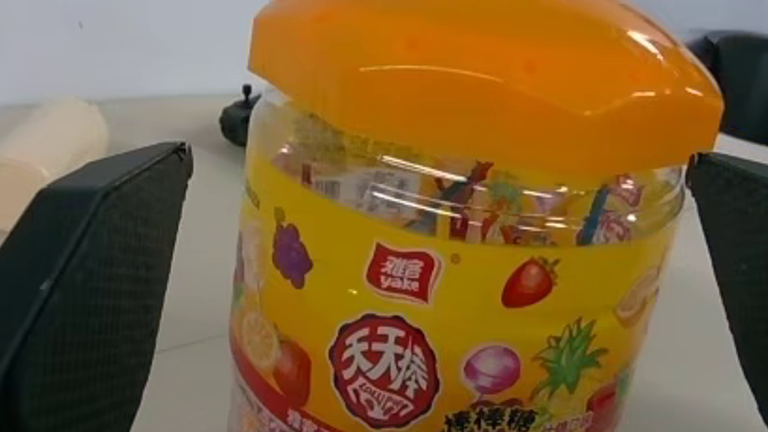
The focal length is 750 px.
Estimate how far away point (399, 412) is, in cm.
17.8
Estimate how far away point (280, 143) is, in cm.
18.6
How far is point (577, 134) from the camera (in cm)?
15.8
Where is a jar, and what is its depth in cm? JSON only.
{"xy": [474, 138], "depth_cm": 16.1}
